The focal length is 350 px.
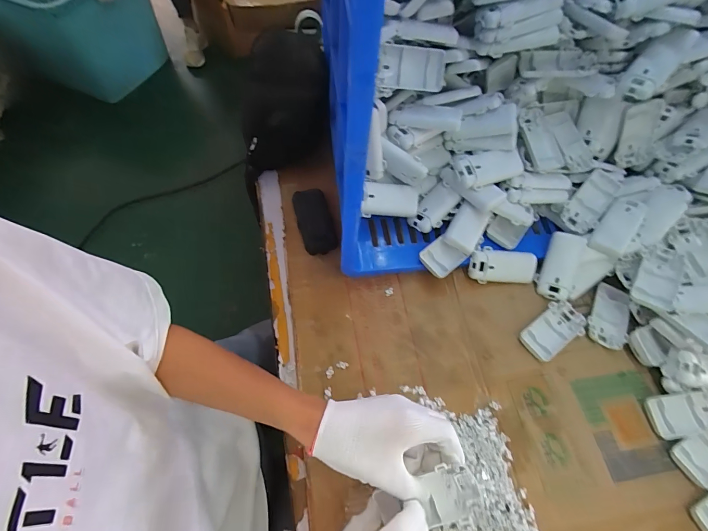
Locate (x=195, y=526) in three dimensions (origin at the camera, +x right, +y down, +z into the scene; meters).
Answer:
(-0.173, 0.284, 0.378)

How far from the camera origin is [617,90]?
1.479 feet

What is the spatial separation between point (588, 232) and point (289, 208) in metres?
0.44

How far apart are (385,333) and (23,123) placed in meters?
1.93

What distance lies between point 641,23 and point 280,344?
0.60 metres

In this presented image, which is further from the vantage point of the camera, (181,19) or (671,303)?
(181,19)

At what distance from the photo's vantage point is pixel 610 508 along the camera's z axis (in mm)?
384

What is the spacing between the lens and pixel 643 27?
0.42 m

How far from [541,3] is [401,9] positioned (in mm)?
164

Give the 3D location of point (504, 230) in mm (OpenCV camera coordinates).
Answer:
(218, -50, 501)

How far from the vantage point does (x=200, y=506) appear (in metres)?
0.40

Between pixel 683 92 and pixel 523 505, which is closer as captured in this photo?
pixel 523 505

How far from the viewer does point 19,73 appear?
55.03 inches

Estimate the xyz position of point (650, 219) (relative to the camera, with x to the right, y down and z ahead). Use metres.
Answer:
(0.409, -0.063, 0.478)

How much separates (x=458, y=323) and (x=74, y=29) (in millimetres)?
1709

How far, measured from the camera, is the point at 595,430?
42.1cm

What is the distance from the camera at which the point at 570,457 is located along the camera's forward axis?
1.331 ft

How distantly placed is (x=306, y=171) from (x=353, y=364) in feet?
1.07

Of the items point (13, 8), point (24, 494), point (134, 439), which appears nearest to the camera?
point (24, 494)

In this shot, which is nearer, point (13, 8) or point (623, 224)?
point (623, 224)

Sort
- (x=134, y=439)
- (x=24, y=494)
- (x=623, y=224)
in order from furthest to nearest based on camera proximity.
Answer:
(x=623, y=224) → (x=134, y=439) → (x=24, y=494)

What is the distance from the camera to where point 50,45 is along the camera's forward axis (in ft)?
4.27

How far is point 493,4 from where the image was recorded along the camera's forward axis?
41.0 centimetres
